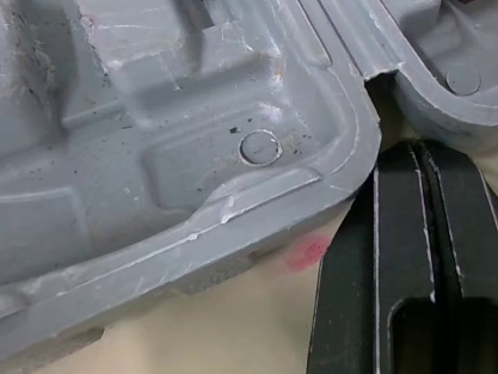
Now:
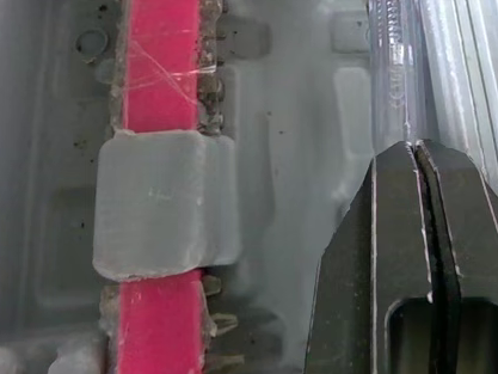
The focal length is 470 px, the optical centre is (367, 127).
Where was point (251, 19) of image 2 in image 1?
out of view
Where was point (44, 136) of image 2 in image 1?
out of view
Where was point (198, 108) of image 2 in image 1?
out of view
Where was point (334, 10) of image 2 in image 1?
out of view
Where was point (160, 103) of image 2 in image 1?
out of view
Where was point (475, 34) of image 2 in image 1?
out of view
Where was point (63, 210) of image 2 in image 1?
out of view
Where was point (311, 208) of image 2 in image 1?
out of view
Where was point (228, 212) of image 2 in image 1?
out of view
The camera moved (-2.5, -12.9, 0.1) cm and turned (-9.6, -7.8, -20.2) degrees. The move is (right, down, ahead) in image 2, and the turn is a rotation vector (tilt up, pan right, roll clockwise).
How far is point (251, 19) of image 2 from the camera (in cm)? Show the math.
Same point in image 1: out of view, so can't triangulate
Estimated depth ≈ 12.6 cm
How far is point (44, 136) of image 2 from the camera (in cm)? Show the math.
Same point in image 1: out of view, so can't triangulate
Estimated depth ≈ 11.0 cm
